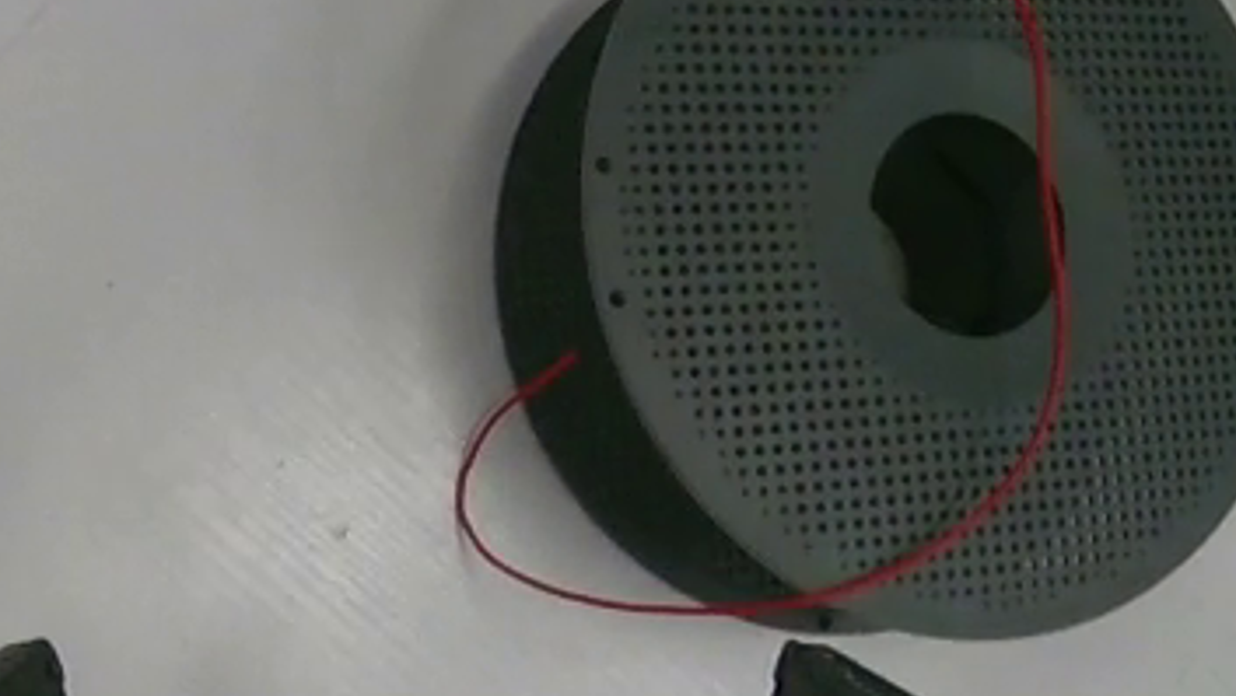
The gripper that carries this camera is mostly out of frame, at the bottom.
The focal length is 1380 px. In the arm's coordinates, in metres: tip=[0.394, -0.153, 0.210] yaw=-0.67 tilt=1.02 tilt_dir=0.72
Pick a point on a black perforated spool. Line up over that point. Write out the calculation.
Black perforated spool: pixel (775, 417)
Going straight down, the gripper lands at: (196, 673)
Offset right in the image ≈ 0.120 m
Offset up in the image ≈ 0.057 m
Image right, in the arm's axes = (cos(yaw), sin(yaw)) = (cos(-0.67), sin(-0.67)) = (0.784, -0.621)
Image up, in the arm's axes = (-sin(yaw), cos(yaw)) = (0.621, 0.784)
Move = offset right × image right + offset up × image up = 0.120 × (0.784, -0.621) + 0.057 × (0.621, 0.784) = (0.129, -0.030) m
Target = tip + move = (0.394, -0.153) + (0.129, -0.030) = (0.523, -0.183) m
Length of the move = √(0.129² + (-0.030)²) = 0.132 m
Lined up before the move (within 0.02 m)? 0.132 ≥ 0.02, so no
